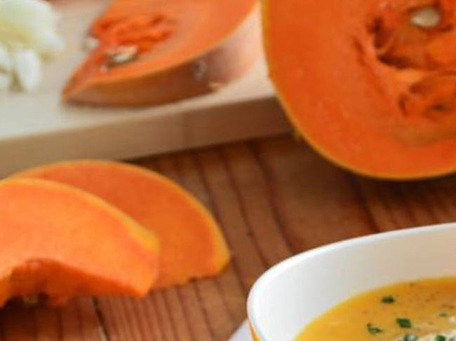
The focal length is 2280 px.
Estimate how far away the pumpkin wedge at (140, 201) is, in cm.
100.0
